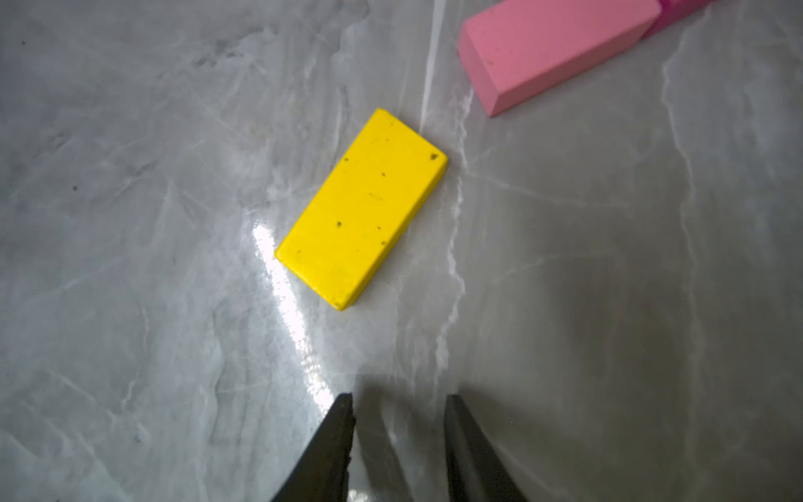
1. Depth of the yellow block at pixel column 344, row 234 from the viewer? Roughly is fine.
Seen from the camera, the yellow block at pixel column 344, row 234 lies at a depth of 95 mm.
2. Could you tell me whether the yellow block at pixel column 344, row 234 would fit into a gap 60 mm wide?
Yes
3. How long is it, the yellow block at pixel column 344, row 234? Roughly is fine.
From one end to the other, the yellow block at pixel column 344, row 234 is roughly 60 mm.
